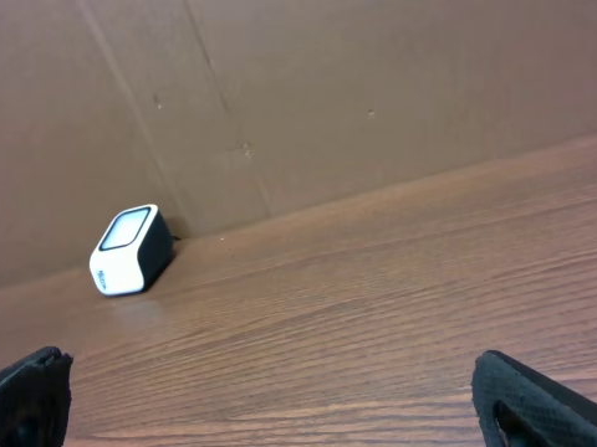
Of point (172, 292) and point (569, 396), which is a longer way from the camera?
point (172, 292)
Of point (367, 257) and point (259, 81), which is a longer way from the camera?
point (259, 81)
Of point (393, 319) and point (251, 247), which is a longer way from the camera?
point (251, 247)
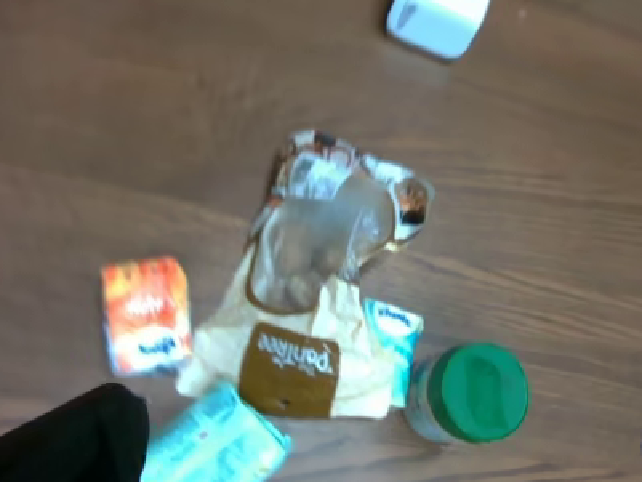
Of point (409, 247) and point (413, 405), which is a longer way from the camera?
point (409, 247)
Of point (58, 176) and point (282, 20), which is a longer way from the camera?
point (282, 20)
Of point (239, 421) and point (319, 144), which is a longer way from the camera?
point (319, 144)
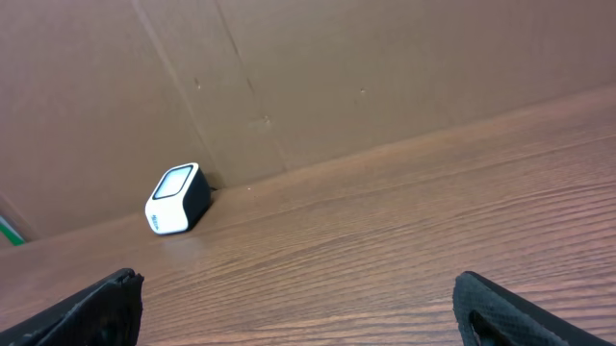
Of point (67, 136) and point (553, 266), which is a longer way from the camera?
point (67, 136)
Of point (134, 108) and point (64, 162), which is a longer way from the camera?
point (64, 162)
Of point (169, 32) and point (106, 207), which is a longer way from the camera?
point (106, 207)
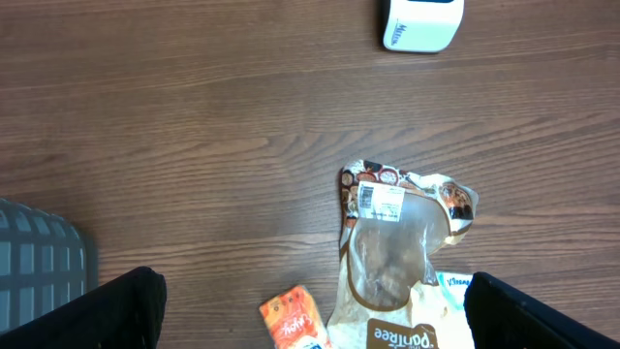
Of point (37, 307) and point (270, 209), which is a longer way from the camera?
point (270, 209)
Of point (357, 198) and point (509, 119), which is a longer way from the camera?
point (509, 119)
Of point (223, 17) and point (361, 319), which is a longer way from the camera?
point (223, 17)
